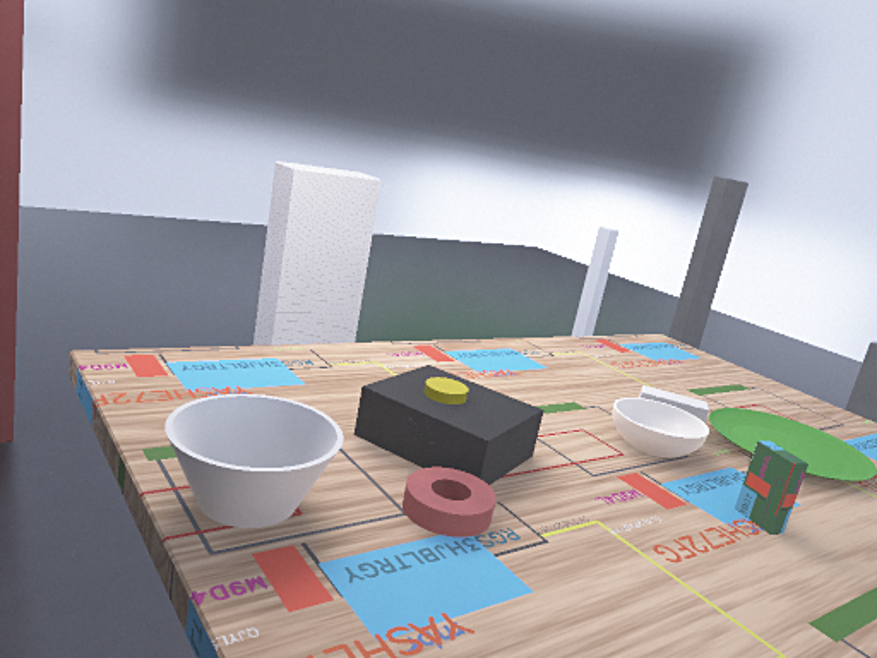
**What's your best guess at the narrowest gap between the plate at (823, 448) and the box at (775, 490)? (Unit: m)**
0.115

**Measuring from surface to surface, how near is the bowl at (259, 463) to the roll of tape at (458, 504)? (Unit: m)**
0.066

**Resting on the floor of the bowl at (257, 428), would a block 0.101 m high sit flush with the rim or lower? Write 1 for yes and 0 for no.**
0

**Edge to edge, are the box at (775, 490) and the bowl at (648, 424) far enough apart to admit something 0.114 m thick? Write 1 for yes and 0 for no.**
0

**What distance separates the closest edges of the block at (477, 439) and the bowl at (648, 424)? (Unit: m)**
0.114

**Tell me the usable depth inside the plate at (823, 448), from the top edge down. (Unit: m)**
0.011

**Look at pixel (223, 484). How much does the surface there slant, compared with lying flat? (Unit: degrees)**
66

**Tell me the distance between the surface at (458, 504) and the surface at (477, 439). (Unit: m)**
0.069

